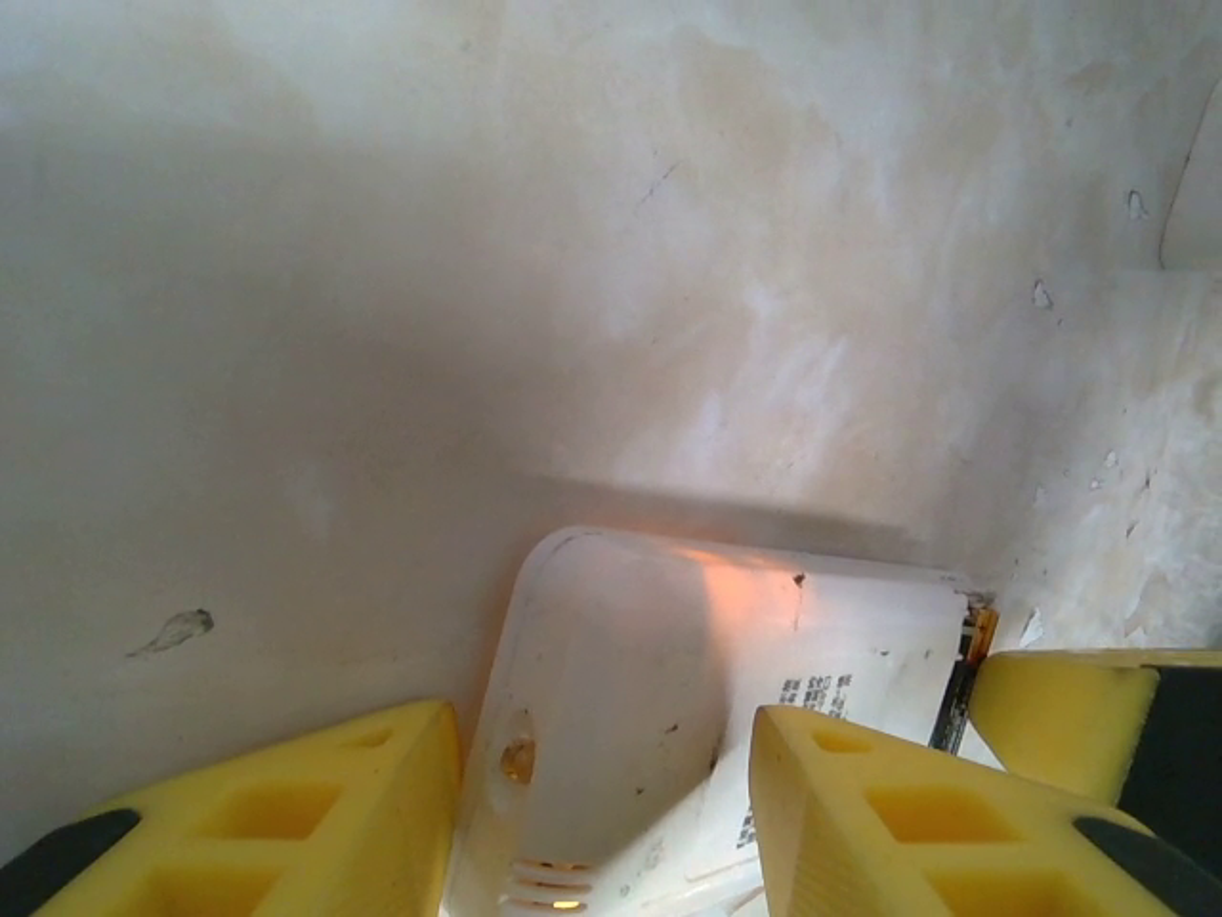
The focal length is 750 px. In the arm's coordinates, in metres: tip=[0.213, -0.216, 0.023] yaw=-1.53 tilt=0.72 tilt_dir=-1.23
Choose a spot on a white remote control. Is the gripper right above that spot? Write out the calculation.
White remote control: pixel (631, 725)
Where the gripper would land: (604, 739)
Offset right in the picture ~ -0.003 m
Offset up in the picture ~ 0.007 m
Picture right, in the arm's axes = (cos(yaw), sin(yaw)) = (cos(-1.53), sin(-1.53)) = (0.041, -0.999)
Picture up, in the arm's axes = (-sin(yaw), cos(yaw)) = (0.999, 0.041)
Move = offset right * picture right + offset up * picture up = -0.003 * (0.041, -0.999) + 0.007 * (0.999, 0.041) = (0.007, 0.003) m
Goal = tip + move = (0.213, -0.216) + (0.007, 0.003) = (0.220, -0.213) m
Distance to move = sqrt(0.007**2 + 0.003**2) = 0.008 m
Lined up (within 0.02 m)? 0.008 < 0.02, so yes
